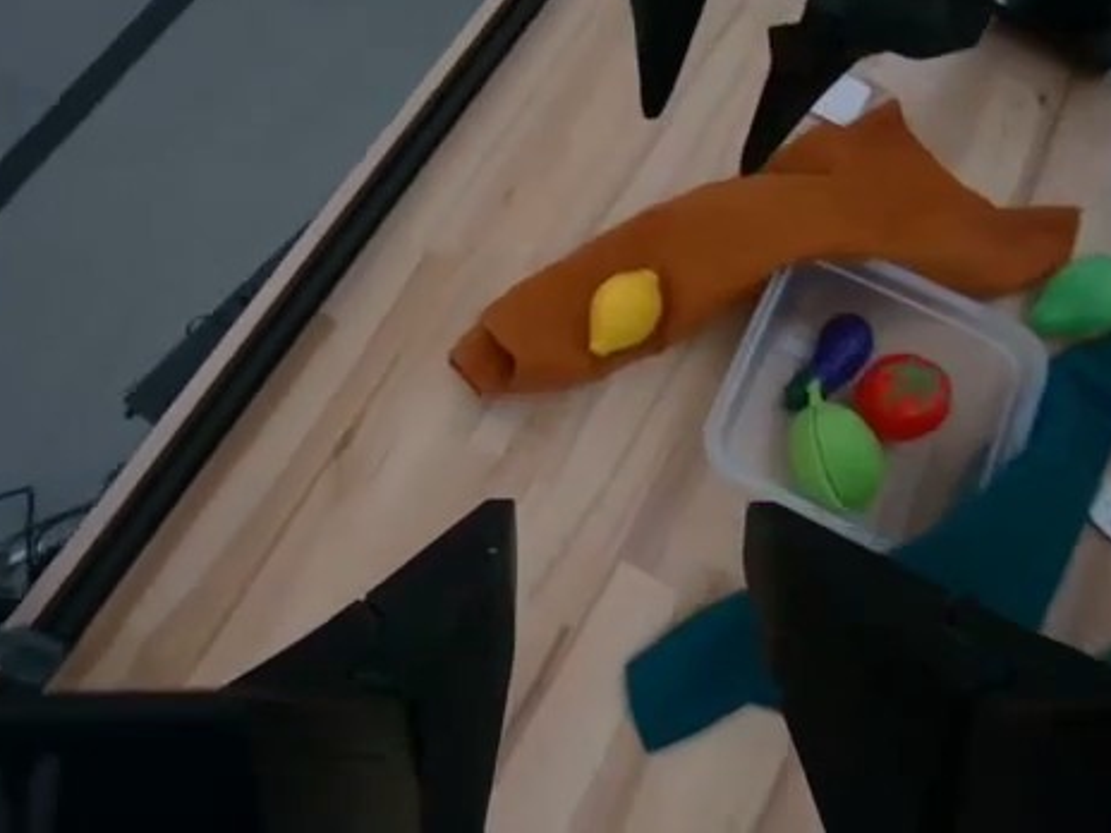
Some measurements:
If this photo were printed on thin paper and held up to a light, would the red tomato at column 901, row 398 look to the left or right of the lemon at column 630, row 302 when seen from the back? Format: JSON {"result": "left"}
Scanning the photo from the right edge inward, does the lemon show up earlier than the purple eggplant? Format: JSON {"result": "no"}
